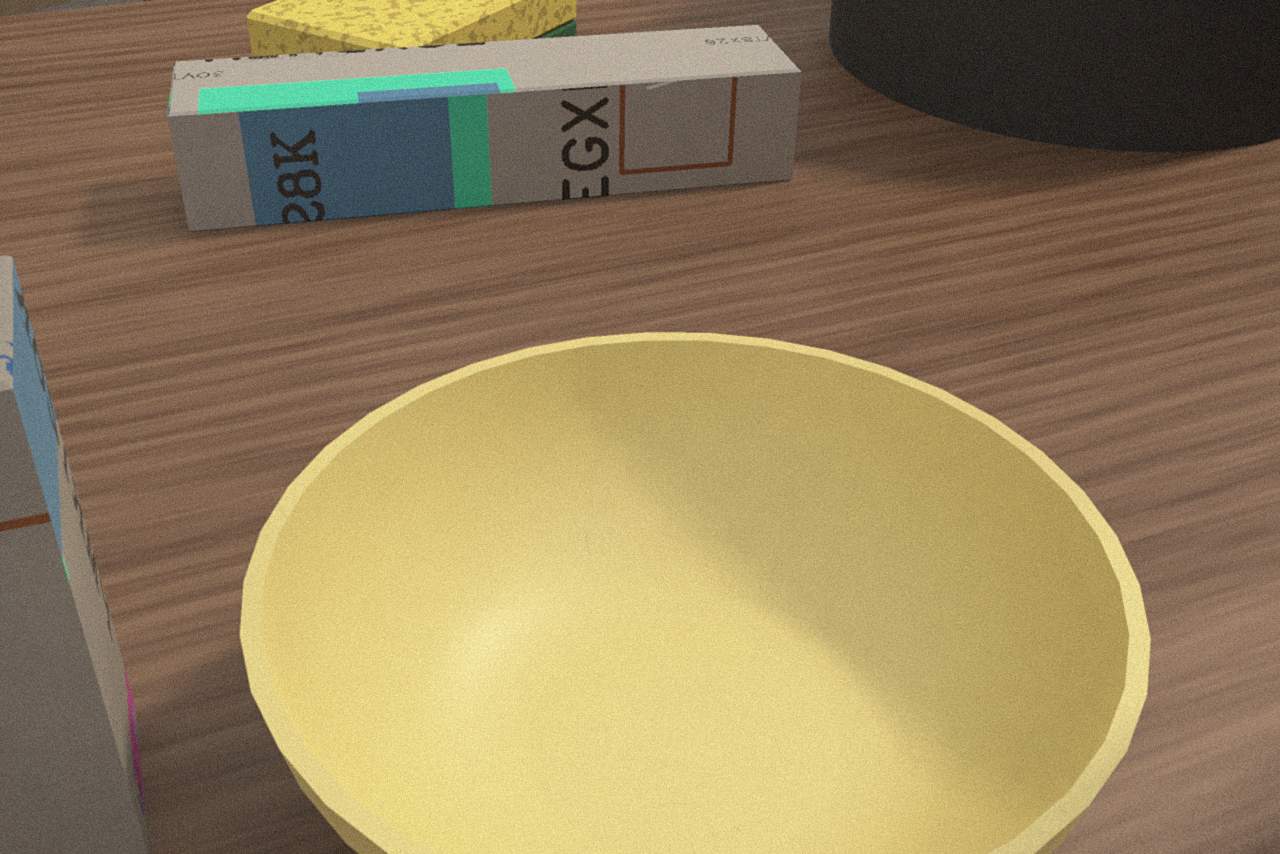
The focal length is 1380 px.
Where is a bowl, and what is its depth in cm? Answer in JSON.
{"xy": [692, 613], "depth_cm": 26.5}
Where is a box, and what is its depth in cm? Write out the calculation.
Location: (479, 124)
Opposite edges: (173, 147), (797, 108)
Apparent size = √((797 - 173)² + (147 - 108)²) = 625 px
Physical size ≈ 18.4 cm
Depth = focal length · physical size / apparent size = 1380 · 18.4 / 625 = 40.6 cm
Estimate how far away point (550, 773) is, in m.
0.23
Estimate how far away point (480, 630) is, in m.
0.25
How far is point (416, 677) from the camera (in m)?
0.24
